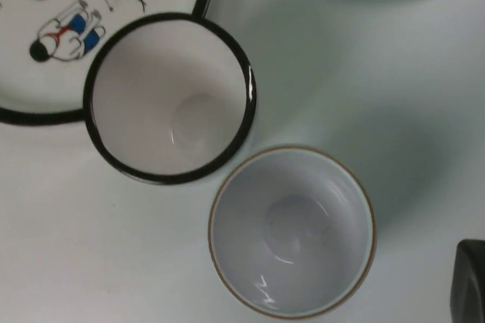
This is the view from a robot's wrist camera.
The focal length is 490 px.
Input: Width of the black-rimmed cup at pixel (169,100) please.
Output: approx. 7.8 centimeters
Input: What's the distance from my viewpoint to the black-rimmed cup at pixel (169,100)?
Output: approx. 27.0 centimeters
